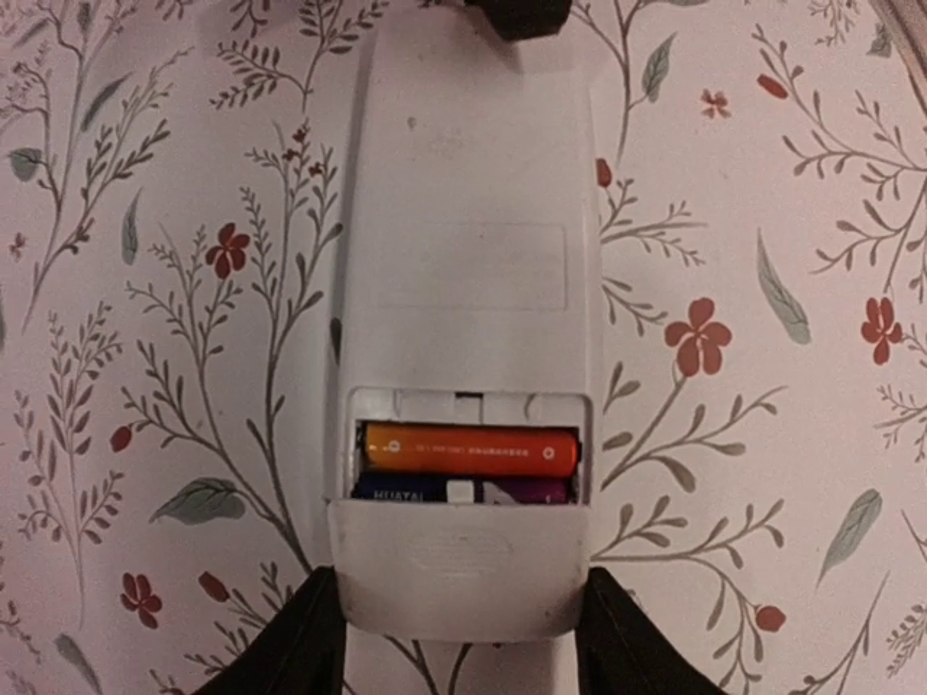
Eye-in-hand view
Tell me whether the jaws would still fall short of the orange battery at (470, 448) once pushed 3 centimeters along their axis. Answer: nope
displacement to the dark battery at (433, 491), fingertip origin, gripper axes
In centimeters, please. Roughly is fine. Digits only. Positive means right and down and forward. Answer: -1, -2, +1
move needed by the fingertips to reach the white cover at (459, 574), gripper frame
In centimeters, please. Roughly is fine. Digits only. Count right and down and forward as positive. Answer: +0, -1, +0
From the camera's perspective on the wrist, up or down to point at the orange battery at (470, 448)? Answer: up
